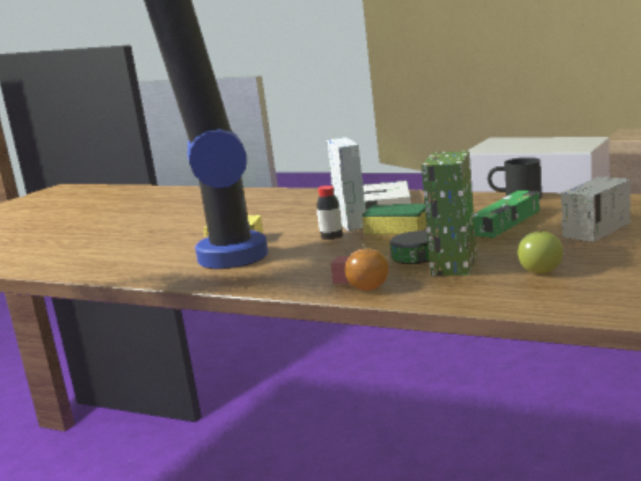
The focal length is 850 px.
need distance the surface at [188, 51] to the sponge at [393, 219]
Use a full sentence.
The 3D distance between the surface at [188, 51] and the sponge at [393, 219] comes to 0.46 m.

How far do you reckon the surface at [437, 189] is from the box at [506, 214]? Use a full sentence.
Taking depth into account, the surface at [437, 189] and the box at [506, 214] are 0.28 m apart.

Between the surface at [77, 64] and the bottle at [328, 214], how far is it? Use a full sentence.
In the real scene, the bottle at [328, 214] and the surface at [77, 64] are separated by 1.45 m, point to point.

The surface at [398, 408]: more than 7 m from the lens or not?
No

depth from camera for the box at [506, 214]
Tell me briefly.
The box at [506, 214] is at a depth of 1.51 m.

